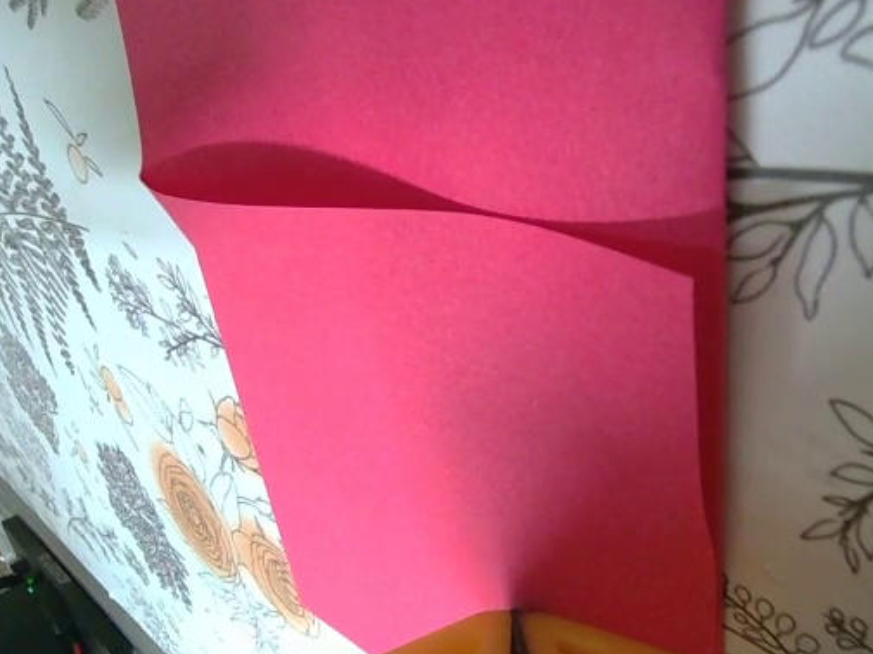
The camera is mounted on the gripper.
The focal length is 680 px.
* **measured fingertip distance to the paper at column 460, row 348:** 0.043m
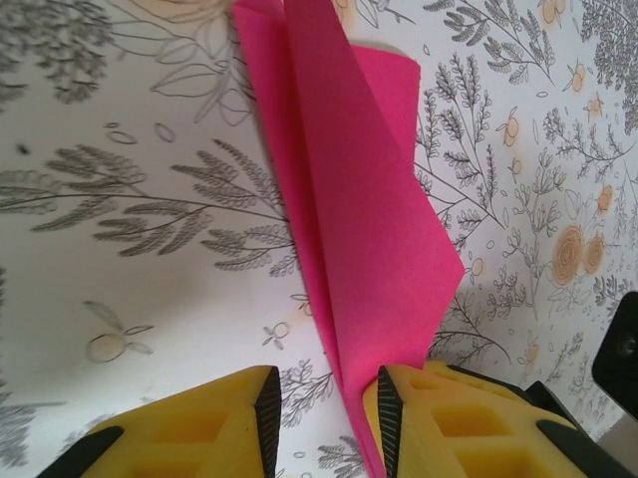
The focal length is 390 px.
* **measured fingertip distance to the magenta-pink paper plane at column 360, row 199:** 0.049m
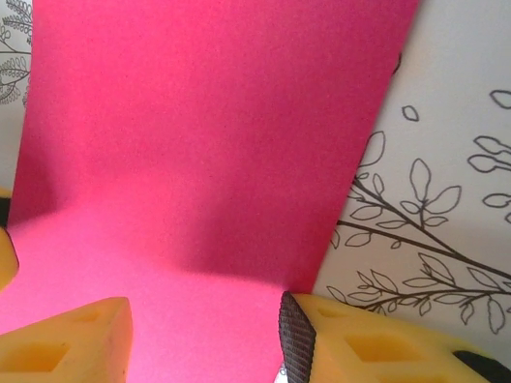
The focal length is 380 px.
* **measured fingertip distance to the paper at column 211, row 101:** 0.051m
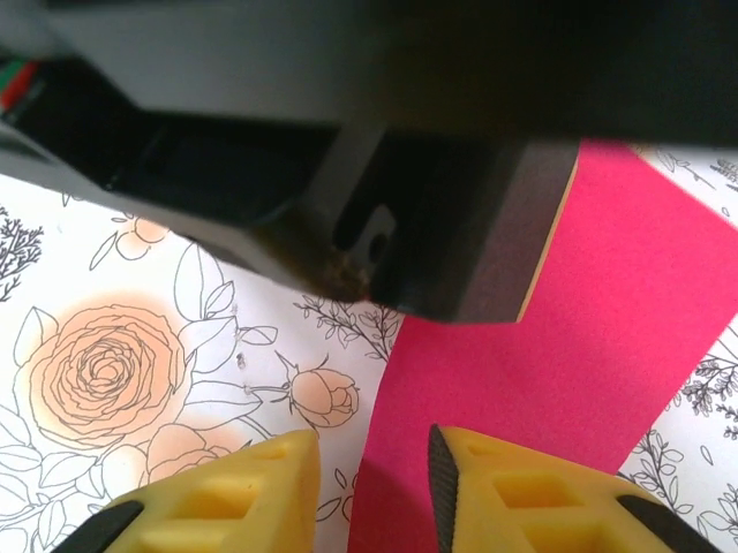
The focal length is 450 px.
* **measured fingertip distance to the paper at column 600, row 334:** 0.086m
